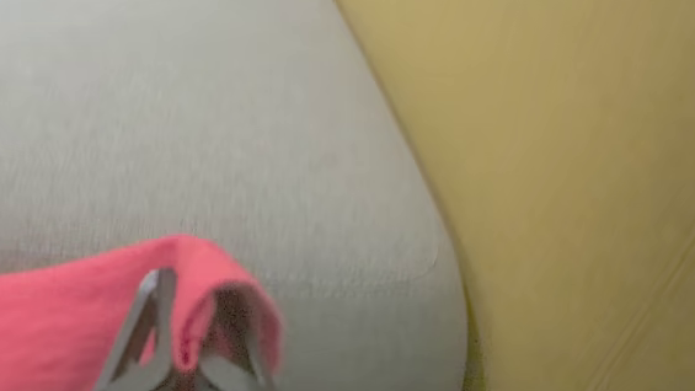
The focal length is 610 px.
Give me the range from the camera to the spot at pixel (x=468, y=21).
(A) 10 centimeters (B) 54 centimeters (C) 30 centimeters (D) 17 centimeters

B

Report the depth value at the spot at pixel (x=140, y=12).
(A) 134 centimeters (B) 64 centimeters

B

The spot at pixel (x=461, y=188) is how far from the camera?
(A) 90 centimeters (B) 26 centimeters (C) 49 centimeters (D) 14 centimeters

C

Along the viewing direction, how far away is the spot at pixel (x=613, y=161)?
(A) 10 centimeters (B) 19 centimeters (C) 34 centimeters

C

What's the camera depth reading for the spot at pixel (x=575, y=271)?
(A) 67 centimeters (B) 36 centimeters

B

